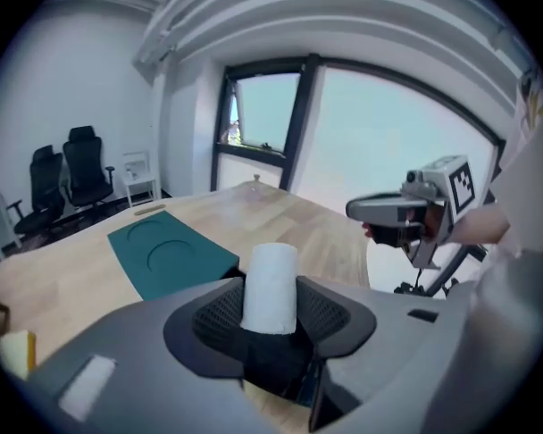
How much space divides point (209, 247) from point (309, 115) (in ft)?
3.867

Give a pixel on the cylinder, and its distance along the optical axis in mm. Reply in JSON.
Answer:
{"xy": [270, 289], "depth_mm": 87}

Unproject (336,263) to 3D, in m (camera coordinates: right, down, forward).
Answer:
(0.189, 0.138, 0.362)

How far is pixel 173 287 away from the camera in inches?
5.83

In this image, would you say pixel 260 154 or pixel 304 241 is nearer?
pixel 304 241

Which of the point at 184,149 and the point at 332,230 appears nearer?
the point at 332,230

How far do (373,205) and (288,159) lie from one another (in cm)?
98.1

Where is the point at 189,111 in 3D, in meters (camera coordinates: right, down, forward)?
(-0.838, -1.079, 1.030)

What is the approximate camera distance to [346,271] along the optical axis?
340 millimetres

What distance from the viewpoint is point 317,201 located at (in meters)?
1.148

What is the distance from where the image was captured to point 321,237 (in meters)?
0.474

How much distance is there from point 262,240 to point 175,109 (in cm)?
193.2

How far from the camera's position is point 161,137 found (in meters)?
1.514

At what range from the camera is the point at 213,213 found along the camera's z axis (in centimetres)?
45.7

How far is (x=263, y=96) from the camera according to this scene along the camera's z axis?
42.61 inches

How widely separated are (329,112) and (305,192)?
0.689 meters

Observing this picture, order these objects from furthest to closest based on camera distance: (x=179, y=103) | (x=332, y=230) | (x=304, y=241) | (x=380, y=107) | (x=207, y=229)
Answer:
1. (x=179, y=103)
2. (x=380, y=107)
3. (x=332, y=230)
4. (x=304, y=241)
5. (x=207, y=229)

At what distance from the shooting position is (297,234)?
18.13 inches
